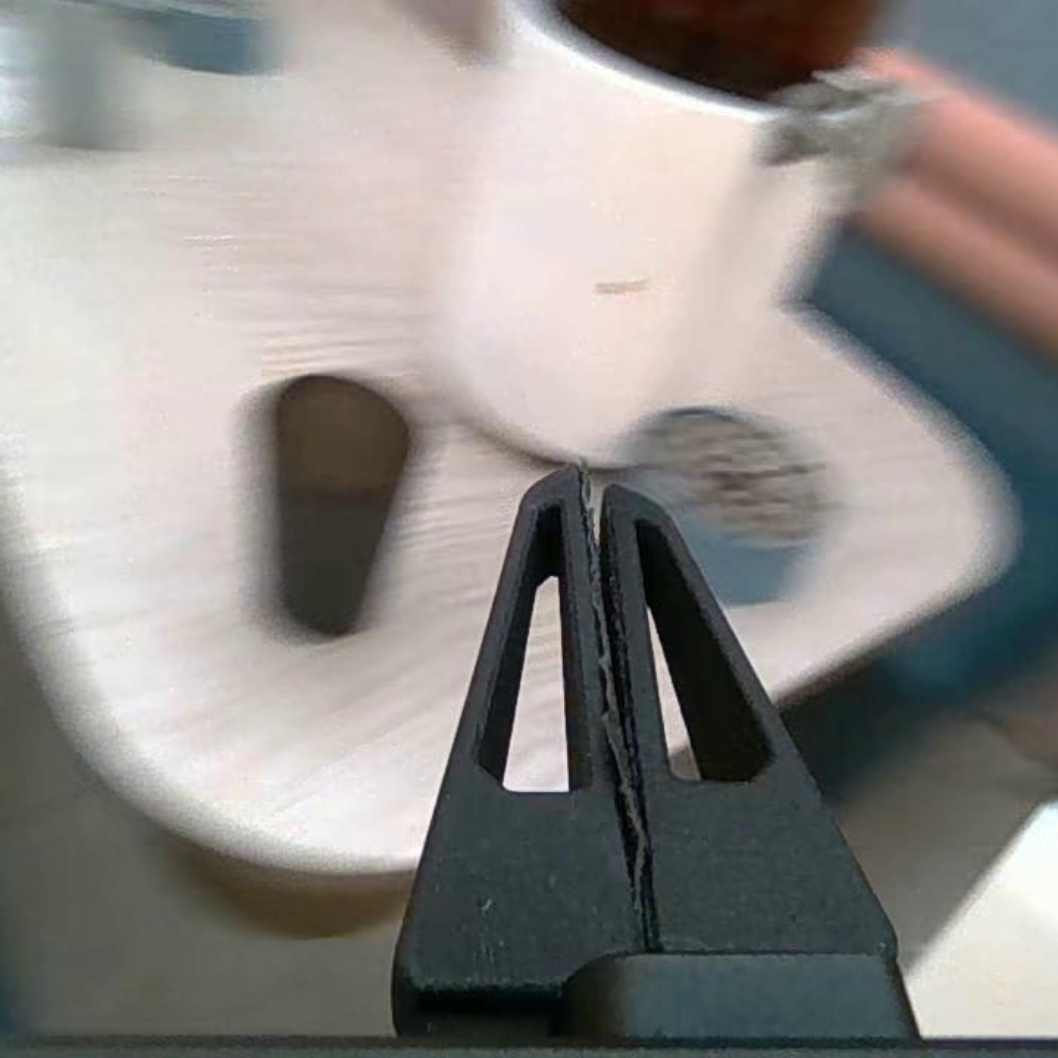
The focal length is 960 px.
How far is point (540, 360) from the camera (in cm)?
56.6
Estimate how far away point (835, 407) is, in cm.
76.2
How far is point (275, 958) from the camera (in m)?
1.132
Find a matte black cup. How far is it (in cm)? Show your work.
Position in the image: (343, 431)
Edges: (341, 378), (341, 634)
Apparent size = 634 − 378 = 256 px
Real size ≈ 12.4 cm
Distance = focal length × real size / apparent size = 960 × 12.4 / 256 = 46.5 cm
